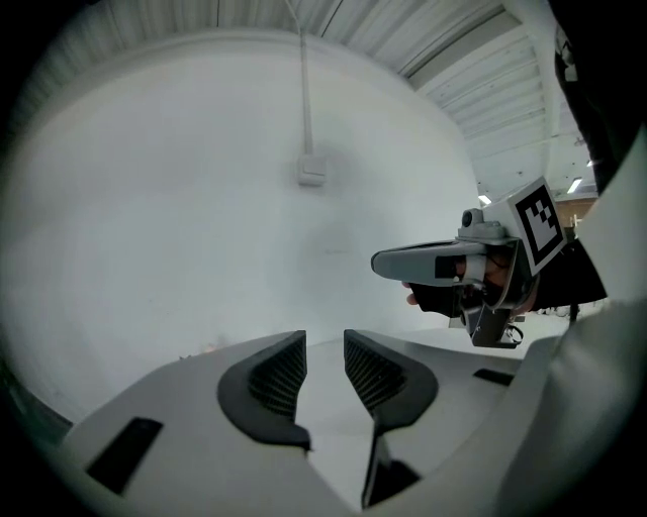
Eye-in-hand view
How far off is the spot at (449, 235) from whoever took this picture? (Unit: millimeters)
792 millimeters
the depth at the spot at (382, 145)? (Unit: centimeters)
57.4 centimeters
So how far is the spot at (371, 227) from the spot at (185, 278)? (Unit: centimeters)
62.5 centimeters
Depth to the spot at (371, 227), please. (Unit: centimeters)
55.2 centimeters
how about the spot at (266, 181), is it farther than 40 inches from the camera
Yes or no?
no
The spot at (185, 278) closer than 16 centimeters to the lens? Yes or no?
no
